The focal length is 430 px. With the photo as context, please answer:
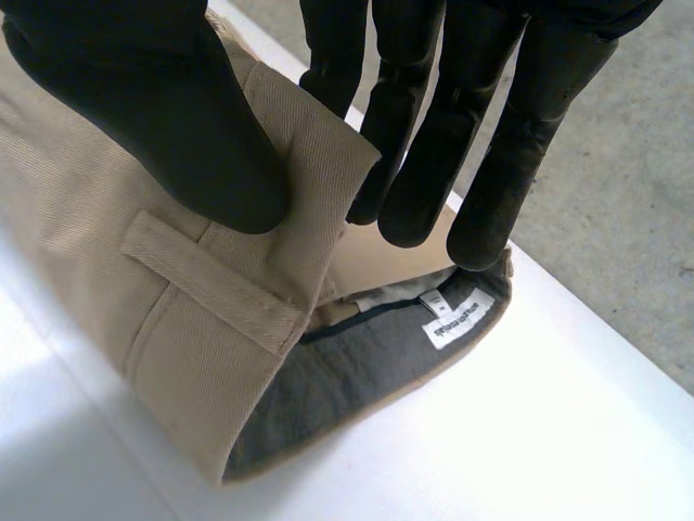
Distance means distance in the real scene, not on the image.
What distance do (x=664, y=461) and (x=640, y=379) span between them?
120 millimetres

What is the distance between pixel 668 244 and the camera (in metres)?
0.498

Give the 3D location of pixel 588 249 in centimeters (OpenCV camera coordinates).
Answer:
(31.2, -1.0, 54.1)

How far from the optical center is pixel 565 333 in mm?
454

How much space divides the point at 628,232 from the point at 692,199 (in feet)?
0.231

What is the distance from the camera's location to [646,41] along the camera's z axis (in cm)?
46.8

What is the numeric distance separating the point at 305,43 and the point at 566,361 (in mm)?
583

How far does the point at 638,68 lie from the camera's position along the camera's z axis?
0.476 m

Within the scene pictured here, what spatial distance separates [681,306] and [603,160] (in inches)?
7.79

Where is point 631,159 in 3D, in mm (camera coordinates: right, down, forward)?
(339, -115, 497)

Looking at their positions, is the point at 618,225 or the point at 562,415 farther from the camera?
the point at 618,225

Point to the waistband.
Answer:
[309, 163]

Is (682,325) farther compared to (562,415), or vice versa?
(682,325)

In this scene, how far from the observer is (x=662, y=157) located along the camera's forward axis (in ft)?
1.586

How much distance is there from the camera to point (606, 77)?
0.492 metres

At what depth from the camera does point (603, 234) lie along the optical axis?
52.9 cm

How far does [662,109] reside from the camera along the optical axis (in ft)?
1.554
